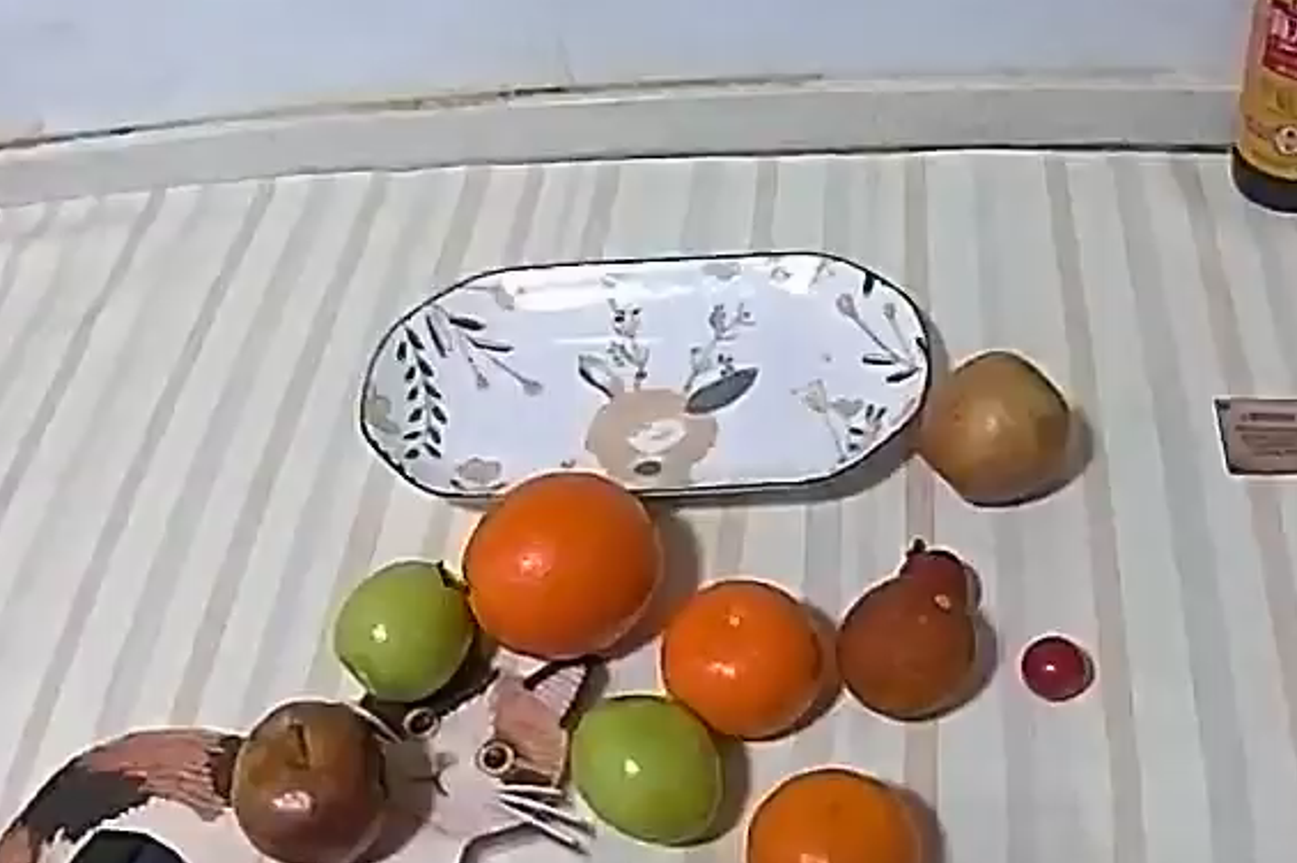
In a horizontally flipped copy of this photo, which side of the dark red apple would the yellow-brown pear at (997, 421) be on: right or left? Left
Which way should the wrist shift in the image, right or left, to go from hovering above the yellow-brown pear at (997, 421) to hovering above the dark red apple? Left
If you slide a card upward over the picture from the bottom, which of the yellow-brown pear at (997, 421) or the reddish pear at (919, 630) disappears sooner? The reddish pear
